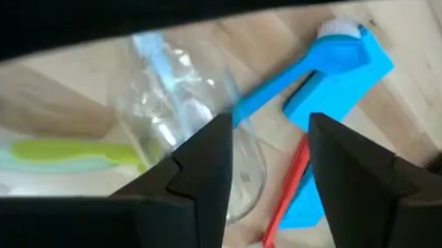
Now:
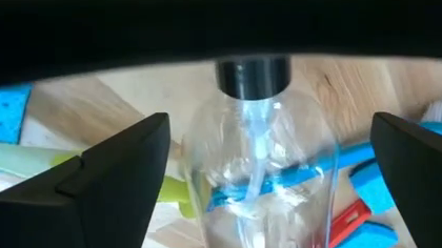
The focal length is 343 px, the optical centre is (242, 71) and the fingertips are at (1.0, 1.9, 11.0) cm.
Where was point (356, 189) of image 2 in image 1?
[290, 117]
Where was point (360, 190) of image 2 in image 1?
[293, 116]
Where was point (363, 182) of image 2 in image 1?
[296, 106]
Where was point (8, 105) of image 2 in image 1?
out of view
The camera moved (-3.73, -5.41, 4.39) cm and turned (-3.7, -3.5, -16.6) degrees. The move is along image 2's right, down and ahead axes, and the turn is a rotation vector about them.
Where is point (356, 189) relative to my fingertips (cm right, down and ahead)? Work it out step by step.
In image 1: (290, 117)
Lens distortion: small
With the camera's turn undone = (290, 117) rotated by (3.7, 3.5, 16.6) degrees = (299, 110)
Shift in y = 110 - 189 = -79 px
Pixels from centre = 110 - 71 = 39 px
Depth = (focal length * move down - pixels from centre * move ahead) / shift = (343 * (-5.41) - 39 * 4.39) / (-79) = (-1855.63 - 171.21) / (-79) = -2026.84 / (-79) = 25.7 cm
Right of the camera = (x - centre x) * depth / focal length = (356 - 242) * 25.7 / 343 = 8.5 cm
Down from the camera = (y - centre y) * depth / focal length = (189 - 71) * 25.7 / 343 = 8.8 cm
Offset = (right, down, depth) - fingertips = (8.5, 8.8, 25.7) - (1.0, 1.9, 11.0) = (7.5, 6.9, 14.7) cm
Between the fingers? no
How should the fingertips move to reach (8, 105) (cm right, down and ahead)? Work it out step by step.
In image 1: out of view, so can't triangulate
Depth ~ 15.1 cm
Right of the camera = (x - centre x) * depth / focal length = (8 - 242) * 15.1 / 343 = -10.3 cm
Down from the camera = (y - centre y) * depth / focal length = (105 - 71) * 15.1 / 343 = 1.5 cm
Offset = (right, down, depth) - fingertips = (-10.3, 1.5, 15.1) - (1.0, 1.9, 11.0) = (-11.3, -0.4, 4.1) cm
Between the fingers? no
